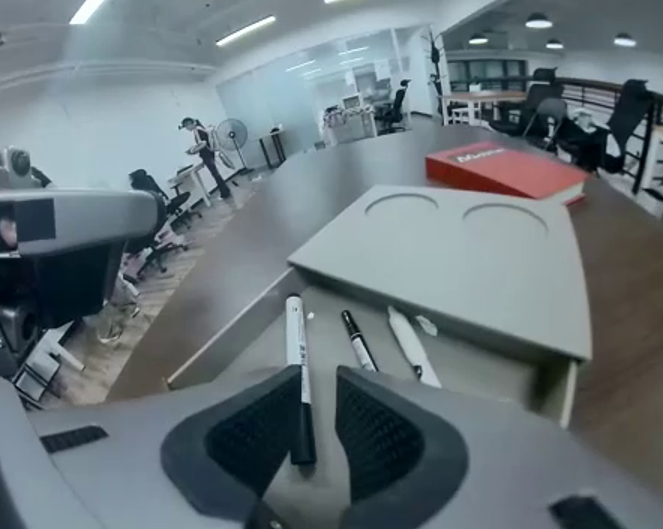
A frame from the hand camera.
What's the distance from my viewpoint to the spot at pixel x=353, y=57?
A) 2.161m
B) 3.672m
B
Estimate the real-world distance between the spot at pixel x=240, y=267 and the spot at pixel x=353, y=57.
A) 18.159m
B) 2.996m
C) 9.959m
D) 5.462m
D
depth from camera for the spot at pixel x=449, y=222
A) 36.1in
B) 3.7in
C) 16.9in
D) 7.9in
D
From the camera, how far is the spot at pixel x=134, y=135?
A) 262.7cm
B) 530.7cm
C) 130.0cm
A
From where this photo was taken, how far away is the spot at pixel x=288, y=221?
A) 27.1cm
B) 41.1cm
B
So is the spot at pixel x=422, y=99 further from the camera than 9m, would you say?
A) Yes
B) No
B
